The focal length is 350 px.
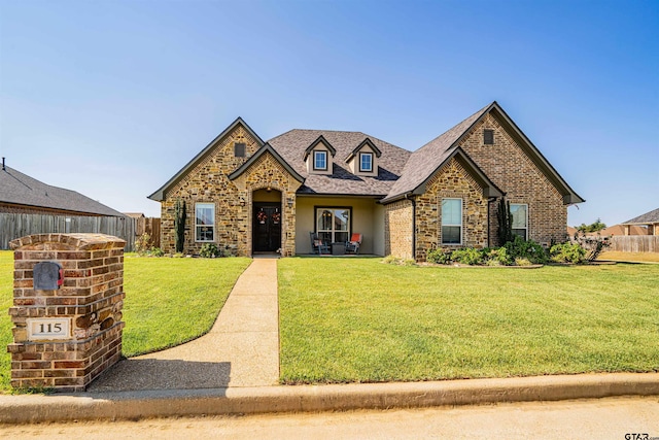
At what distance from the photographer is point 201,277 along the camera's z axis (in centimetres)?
919

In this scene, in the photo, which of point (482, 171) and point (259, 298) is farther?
point (482, 171)

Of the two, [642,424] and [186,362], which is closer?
[642,424]

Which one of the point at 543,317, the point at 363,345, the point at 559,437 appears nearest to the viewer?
the point at 559,437

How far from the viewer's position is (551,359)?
162 inches

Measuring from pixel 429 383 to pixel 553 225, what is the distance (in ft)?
53.8

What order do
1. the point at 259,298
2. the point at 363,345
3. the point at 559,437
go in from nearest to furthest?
the point at 559,437, the point at 363,345, the point at 259,298

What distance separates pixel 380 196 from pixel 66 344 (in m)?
15.3

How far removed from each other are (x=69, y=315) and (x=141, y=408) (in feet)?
3.71

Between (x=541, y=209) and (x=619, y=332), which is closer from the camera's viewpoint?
(x=619, y=332)

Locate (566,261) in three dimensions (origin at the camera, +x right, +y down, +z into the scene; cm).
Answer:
(997, 173, 1473)

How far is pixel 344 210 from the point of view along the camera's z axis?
18.8m

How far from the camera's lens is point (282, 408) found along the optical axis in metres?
3.29

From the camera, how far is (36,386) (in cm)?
335

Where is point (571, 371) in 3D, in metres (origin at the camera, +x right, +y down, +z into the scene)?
(2.63, 1.64, 3.80)

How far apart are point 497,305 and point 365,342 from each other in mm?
3398

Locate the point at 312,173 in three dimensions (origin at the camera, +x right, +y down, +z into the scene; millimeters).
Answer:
(-898, -2449, 18547)

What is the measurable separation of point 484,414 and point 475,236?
40.6ft

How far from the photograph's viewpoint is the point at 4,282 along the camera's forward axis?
8414 millimetres

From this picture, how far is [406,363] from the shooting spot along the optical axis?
395 centimetres

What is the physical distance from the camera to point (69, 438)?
9.47ft

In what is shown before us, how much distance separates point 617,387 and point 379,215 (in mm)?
14845

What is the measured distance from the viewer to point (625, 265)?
13914 mm
